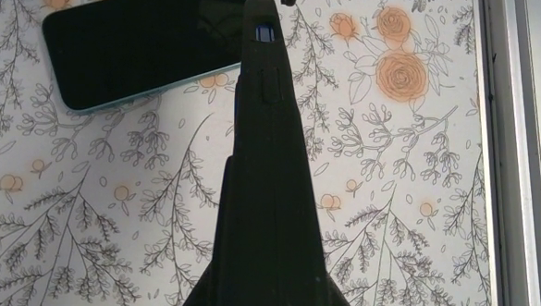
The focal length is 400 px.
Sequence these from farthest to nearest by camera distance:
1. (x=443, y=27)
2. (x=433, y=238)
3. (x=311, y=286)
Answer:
(x=443, y=27) > (x=433, y=238) > (x=311, y=286)

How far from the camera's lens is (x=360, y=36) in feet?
0.96

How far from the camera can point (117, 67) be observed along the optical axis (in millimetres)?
253

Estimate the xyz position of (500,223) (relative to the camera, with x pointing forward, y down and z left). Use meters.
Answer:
(0.287, 0.049, -0.161)

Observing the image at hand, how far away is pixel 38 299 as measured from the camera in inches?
9.34

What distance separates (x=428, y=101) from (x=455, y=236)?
0.10 m

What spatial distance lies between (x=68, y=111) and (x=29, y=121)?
0.083 feet

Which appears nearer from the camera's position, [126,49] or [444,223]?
[126,49]

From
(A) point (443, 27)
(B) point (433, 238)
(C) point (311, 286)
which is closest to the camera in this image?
(C) point (311, 286)

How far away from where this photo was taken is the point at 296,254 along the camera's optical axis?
6.1 centimetres

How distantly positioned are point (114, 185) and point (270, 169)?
20.7 cm

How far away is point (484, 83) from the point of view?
0.30 meters

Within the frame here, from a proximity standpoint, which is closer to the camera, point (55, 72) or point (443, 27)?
point (55, 72)

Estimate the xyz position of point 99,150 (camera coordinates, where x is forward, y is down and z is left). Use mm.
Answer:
(254, -2, 110)

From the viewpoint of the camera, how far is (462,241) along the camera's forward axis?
0.923 feet

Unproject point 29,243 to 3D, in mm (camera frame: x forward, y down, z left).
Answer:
(241, 55, 147)

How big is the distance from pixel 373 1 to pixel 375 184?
0.450 feet

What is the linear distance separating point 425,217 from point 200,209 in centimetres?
15.3

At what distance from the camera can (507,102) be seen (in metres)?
0.30

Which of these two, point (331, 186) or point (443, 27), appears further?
point (443, 27)

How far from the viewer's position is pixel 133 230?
0.822ft

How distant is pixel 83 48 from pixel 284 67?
0.20 meters

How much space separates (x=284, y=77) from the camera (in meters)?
0.09
